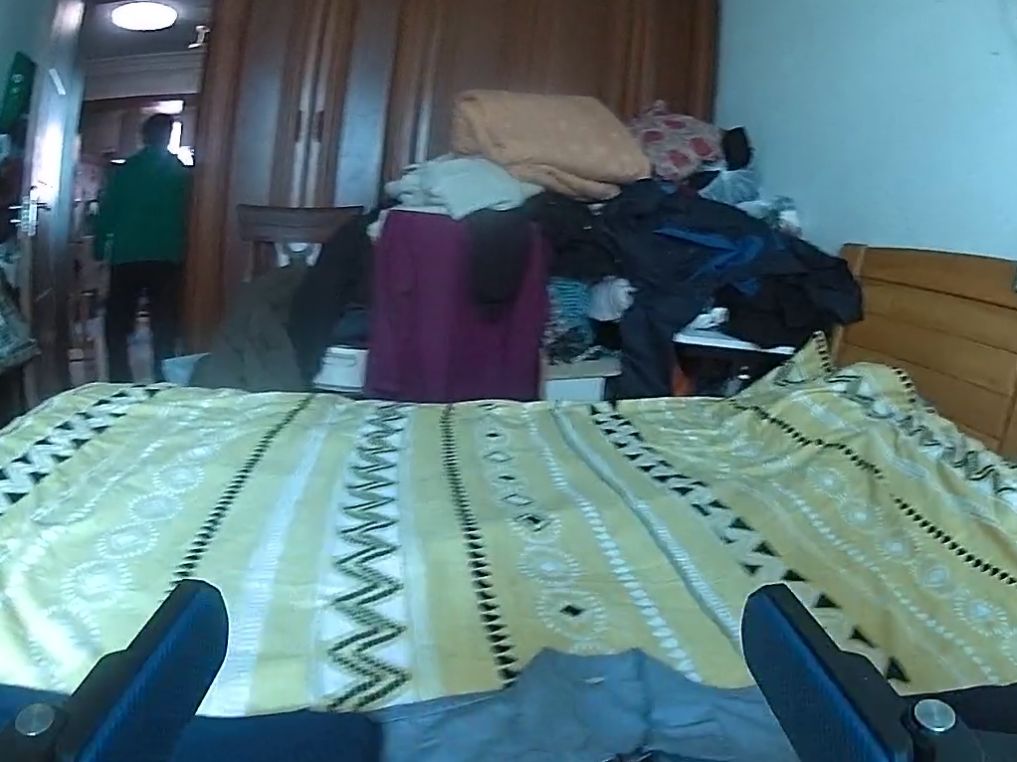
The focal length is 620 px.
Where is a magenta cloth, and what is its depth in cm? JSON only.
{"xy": [440, 347], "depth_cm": 158.0}
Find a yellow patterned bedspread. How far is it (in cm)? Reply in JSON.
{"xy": [390, 554], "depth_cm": 69.8}
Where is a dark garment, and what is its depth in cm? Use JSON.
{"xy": [334, 285], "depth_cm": 165.6}
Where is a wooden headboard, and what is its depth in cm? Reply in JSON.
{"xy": [1009, 365], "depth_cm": 98.7}
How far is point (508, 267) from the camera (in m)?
1.592
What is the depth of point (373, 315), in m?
1.606
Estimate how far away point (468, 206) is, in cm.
154.2
